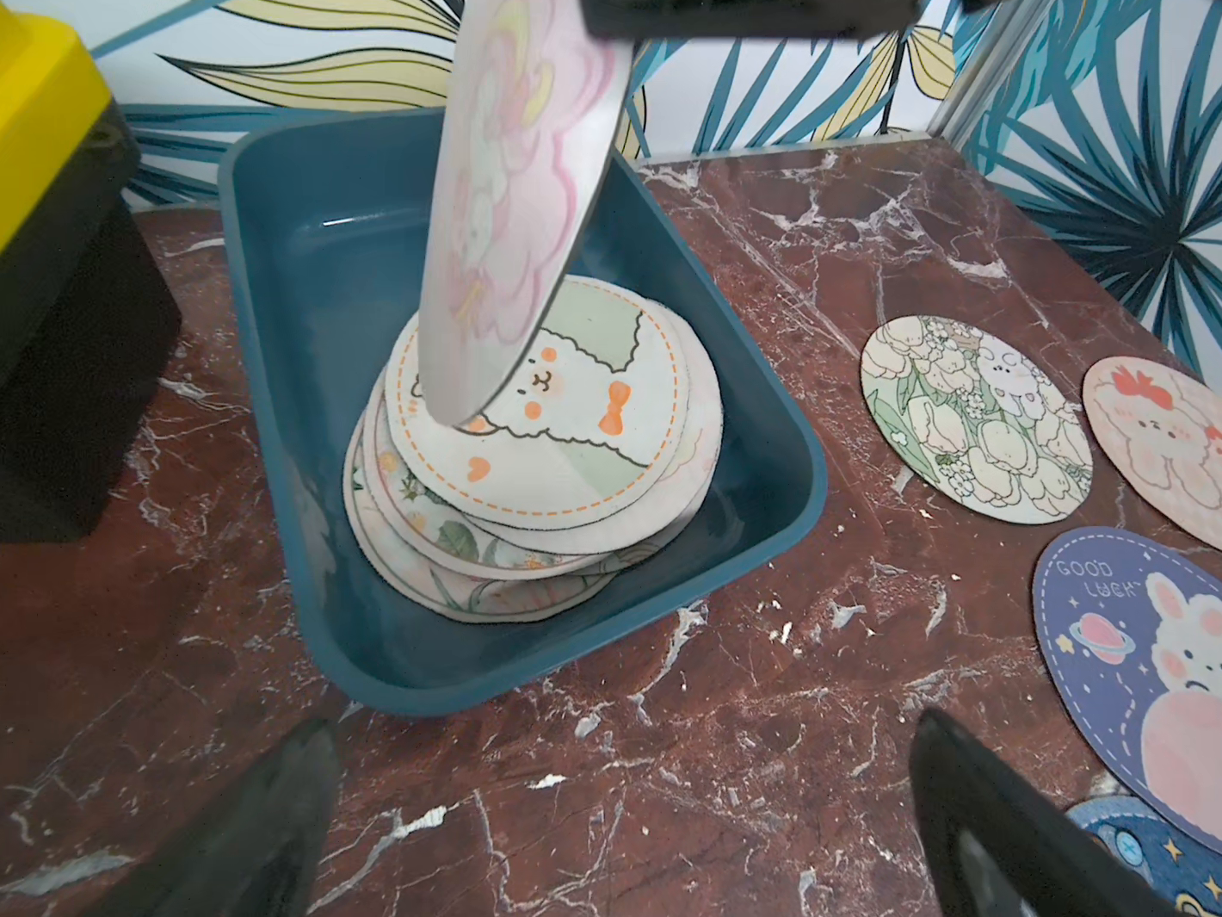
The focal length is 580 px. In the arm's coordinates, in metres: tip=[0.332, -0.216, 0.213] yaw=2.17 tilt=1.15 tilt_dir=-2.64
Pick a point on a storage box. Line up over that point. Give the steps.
Storage box: at (513, 670)
Where the gripper would land: (524, 834)
Gap right in the picture ≈ -0.015 m
Gap up in the picture ≈ 0.042 m
Picture right, in the arm's axes = (cos(yaw), sin(yaw)) = (cos(2.17), sin(2.17)) = (-0.564, 0.826)
Picture up, in the arm's axes = (-sin(yaw), cos(yaw)) = (-0.826, -0.564)
Move = gap right * picture right + gap up * picture up = -0.015 * (-0.564, 0.826) + 0.042 * (-0.826, -0.564) = (-0.026, -0.036) m
Goal = tip + move = (0.332, -0.216) + (-0.026, -0.036) = (0.306, -0.252) m
Length of the move = sqrt((-0.026)^2 + (-0.036)^2) = 0.044 m
Already lined up (within 0.02 m)? 0.044 >= 0.02, so no
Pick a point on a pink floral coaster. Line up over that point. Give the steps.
Pink floral coaster: at (513, 159)
Where the gripper would land: (524, 834)
Gap right in the picture ≈ -0.036 m
Gap up in the picture ≈ 0.147 m
Picture right, in the arm's axes = (cos(yaw), sin(yaw)) = (cos(2.17), sin(2.17)) = (-0.564, 0.826)
Picture up, in the arm's axes = (-sin(yaw), cos(yaw)) = (-0.826, -0.564)
Move = gap right * picture right + gap up * picture up = -0.036 * (-0.564, 0.826) + 0.147 * (-0.826, -0.564) = (-0.101, -0.113) m
Goal = tip + move = (0.332, -0.216) + (-0.101, -0.113) = (0.231, -0.329) m
Length of the move = sqrt((-0.101)^2 + (-0.113)^2) = 0.152 m
Already lined up (within 0.02 m)? 0.152 >= 0.02, so no
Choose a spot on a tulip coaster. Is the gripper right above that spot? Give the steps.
Tulip coaster: at (969, 420)
Where the gripper would land: (524, 834)
Gap right in the picture ≈ 0.306 m
Gap up in the picture ≈ 0.241 m
Picture right, in the arm's axes = (cos(yaw), sin(yaw)) = (cos(2.17), sin(2.17)) = (-0.564, 0.826)
Picture up, in the arm's axes = (-sin(yaw), cos(yaw)) = (-0.826, -0.564)
Move = gap right * picture right + gap up * picture up = 0.306 * (-0.564, 0.826) + 0.241 * (-0.826, -0.564) = (-0.372, 0.117) m
Goal = tip + move = (0.332, -0.216) + (-0.372, 0.117) = (-0.040, -0.099) m
Length of the move = sqrt((-0.372)^2 + 0.117^2) = 0.390 m
Lined up (within 0.02 m)? 0.390 >= 0.02, so no
